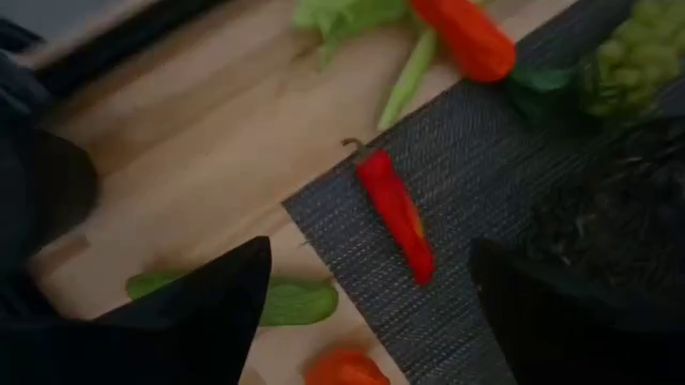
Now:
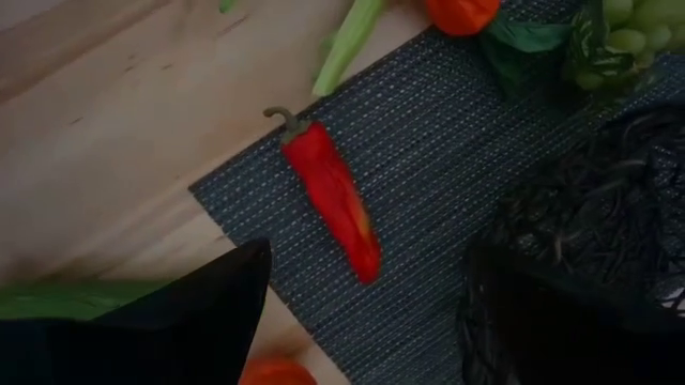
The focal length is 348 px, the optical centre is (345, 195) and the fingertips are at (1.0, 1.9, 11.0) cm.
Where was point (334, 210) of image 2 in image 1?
[395, 218]
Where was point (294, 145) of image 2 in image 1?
[364, 166]
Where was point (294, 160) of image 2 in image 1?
[364, 178]
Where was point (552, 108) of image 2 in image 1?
[573, 135]
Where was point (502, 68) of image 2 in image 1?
[526, 105]
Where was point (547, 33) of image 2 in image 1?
[557, 76]
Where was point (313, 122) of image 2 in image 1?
[378, 148]
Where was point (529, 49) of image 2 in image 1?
[544, 88]
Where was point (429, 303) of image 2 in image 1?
[478, 308]
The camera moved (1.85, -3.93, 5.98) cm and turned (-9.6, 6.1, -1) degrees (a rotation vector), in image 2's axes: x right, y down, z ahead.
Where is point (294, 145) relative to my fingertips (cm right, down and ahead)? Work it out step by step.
Same point in image 1: (364, 166)
Lens distortion: small
Without the rotation = (364, 166) rotated by (9.6, -6.1, 1) degrees = (328, 106)
Parallax in y = 106 - 145 = -39 px
Pixels from centre = 106 - 195 = -89 px
Depth = (focal length × move down - pixels from centre × move ahead) / parallax = (348 × (-3.93) - (-89) × 5.98) / (-39) = (-1367.64 - (-532.22)) / (-39) = -835.42 / (-39) = 21.4 cm
Right of the camera = (x - centre x) × depth / focal length = (294 - 345) × 21.4 / 348 = -3.1 cm
Down from the camera = (y - centre y) × depth / focal length = (145 - 195) × 21.4 / 348 = -3.1 cm
Offset = (right, down, depth) - fingertips = (-3.1, -3.1, 21.4) - (1.0, 1.9, 11.0) = (-4.1, -5.0, 10.4) cm
Would closing now pinch that exact spot? no
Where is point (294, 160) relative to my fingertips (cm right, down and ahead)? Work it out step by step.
Same point in image 1: (364, 178)
Lens distortion: small
Without the rotation = (364, 178) rotated by (9.6, -6.1, 1) degrees = (328, 118)
Parallax in y = 118 - 160 = -42 px
Pixels from centre = 118 - 195 = -77 px
Depth = (focal length × move down - pixels from centre × move ahead) / parallax = (348 × (-3.93) - (-77) × 5.98) / (-42) = (-1367.64 - (-460.46)) / (-42) = -907.18 / (-42) = 21.6 cm
Right of the camera = (x - centre x) × depth / focal length = (294 - 345) × 21.6 / 348 = -3.2 cm
Down from the camera = (y - centre y) × depth / focal length = (160 - 195) × 21.6 / 348 = -2.2 cm
Offset = (right, down, depth) - fingertips = (-3.2, -2.2, 21.6) - (1.0, 1.9, 11.0) = (-4.2, -4.1, 10.6) cm
Would closing now pinch that exact spot? no
